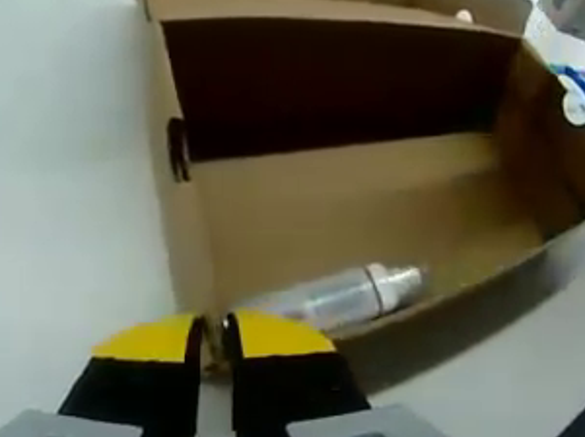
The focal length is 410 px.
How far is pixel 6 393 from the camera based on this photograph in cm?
15.1

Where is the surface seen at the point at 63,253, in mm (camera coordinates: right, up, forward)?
(-118, -23, 191)

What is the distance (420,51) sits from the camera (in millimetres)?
251

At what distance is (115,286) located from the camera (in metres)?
0.194

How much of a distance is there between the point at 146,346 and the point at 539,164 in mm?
320

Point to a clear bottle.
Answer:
[344, 296]

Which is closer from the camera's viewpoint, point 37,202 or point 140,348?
point 140,348

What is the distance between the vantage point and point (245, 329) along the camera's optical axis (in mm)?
107

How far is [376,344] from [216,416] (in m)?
0.094

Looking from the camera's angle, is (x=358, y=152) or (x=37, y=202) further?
(x=358, y=152)

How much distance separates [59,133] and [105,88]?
0.048 m

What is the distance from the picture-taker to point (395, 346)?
0.741 ft

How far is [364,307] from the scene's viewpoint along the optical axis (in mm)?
199

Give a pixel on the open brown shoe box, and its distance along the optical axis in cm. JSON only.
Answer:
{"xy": [356, 179], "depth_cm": 27.0}

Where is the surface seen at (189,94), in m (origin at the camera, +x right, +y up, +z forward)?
(-0.056, 0.068, 0.213)

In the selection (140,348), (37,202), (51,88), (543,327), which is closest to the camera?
(140,348)

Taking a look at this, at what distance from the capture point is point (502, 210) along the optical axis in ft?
0.981

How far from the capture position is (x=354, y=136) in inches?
11.37

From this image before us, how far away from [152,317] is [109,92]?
0.507 ft
